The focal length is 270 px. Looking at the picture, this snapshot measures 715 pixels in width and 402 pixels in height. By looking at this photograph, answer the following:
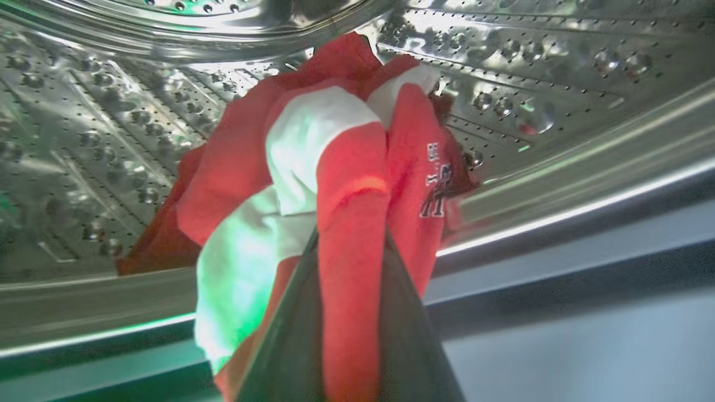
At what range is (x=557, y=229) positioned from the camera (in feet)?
0.344

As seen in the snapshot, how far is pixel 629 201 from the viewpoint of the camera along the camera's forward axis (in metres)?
0.092

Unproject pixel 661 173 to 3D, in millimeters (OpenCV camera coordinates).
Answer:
(103, -7, 88)

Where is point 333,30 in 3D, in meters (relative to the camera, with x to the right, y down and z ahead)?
(-0.025, -0.186, 0.310)

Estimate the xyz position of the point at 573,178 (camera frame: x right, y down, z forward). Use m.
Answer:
(0.088, -0.006, 0.109)

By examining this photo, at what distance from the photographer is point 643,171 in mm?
92

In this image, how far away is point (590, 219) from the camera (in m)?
0.099

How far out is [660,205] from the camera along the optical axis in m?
0.088

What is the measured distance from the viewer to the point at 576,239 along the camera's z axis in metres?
0.102

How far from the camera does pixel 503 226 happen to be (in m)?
0.116

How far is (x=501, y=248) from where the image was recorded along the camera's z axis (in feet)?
0.377

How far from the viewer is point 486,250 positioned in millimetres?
118
